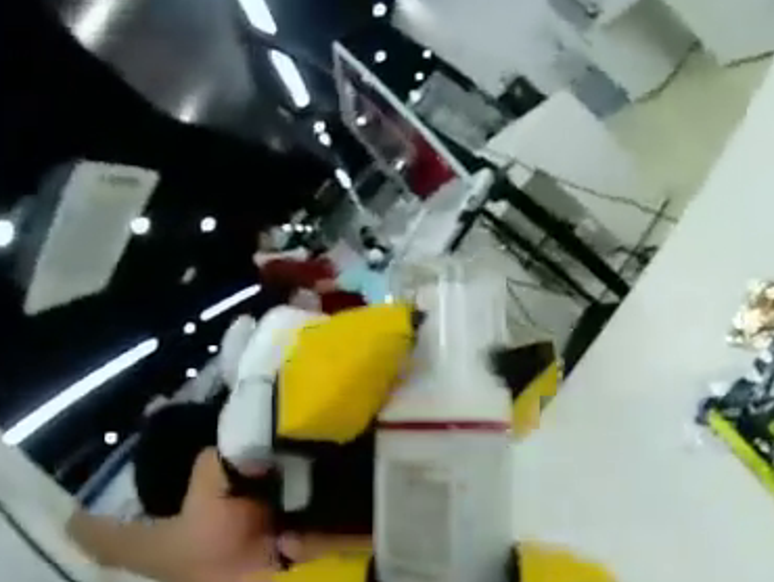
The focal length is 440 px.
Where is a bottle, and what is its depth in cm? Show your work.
Position in the image: (446, 440)
Endpoints: (375, 494), (509, 494)
Size in the image = 509 − 375 = 134 px
Real size ≈ 3.0 cm
Depth = focal length × real size / size in the image = 440 × 3.0 / 134 = 9.9 cm
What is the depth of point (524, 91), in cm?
389.2
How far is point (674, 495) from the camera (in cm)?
25.3
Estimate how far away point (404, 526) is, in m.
0.093
